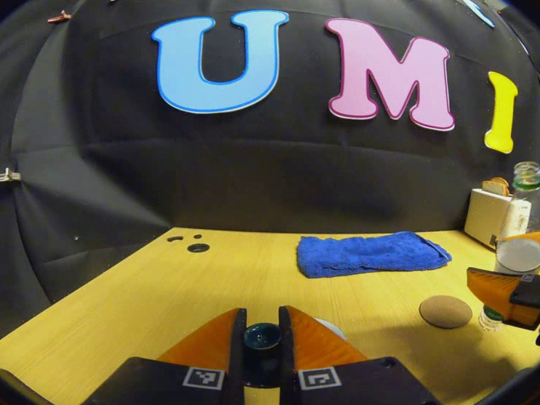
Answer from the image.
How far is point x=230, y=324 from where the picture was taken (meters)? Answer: 0.122 m
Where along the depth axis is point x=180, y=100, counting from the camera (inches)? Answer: 18.3 in
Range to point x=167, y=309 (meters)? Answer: 0.300 m
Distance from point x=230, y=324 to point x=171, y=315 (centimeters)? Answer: 23.1 cm
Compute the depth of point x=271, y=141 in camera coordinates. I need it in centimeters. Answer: 51.7 cm
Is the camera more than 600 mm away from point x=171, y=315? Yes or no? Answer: No
